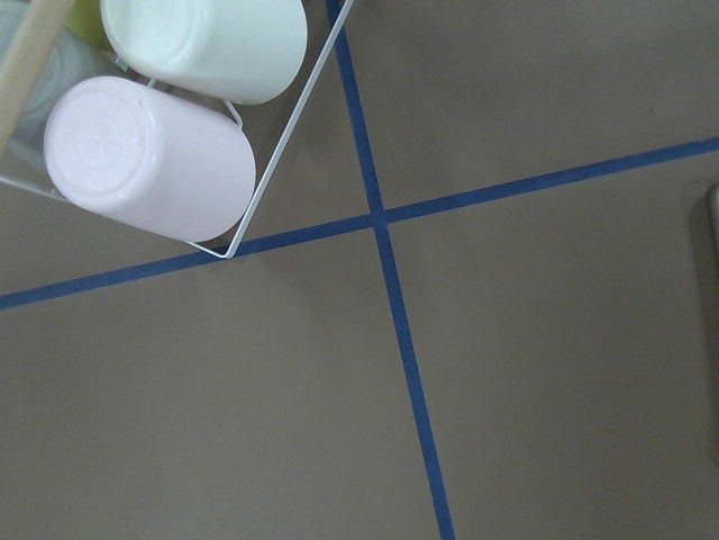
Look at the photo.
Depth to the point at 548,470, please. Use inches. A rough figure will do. About 14 in.
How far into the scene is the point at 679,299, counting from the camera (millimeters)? About 366 mm.
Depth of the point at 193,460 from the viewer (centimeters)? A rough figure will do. About 38 cm.
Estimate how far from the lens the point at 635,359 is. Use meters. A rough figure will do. About 0.37 m.
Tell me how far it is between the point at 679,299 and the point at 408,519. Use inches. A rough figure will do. About 10 in.
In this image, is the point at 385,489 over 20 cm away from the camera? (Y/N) Y.
